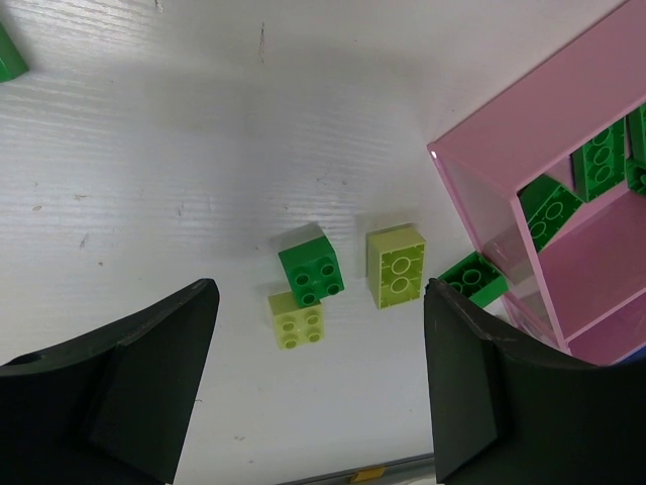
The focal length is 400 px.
[request] If the robot picked up the longer yellow-green brick at <398, 250>, would it need to carry it left or right to reach the pink container at <577, 293>?
[reply] right
[request] Work out the camera-relative left/right, up/down and forward/back move that takes the longer yellow-green brick at <398, 250> to the spot where the larger green lego at <600, 161> is. Report lengths in cm.
[reply] 14.1 cm right, then 6.0 cm up, then 2.2 cm forward
[request] which way does the larger green lego at <600, 161> move in the image to get to the pink container at <577, 293>, up or down?
[reply] down
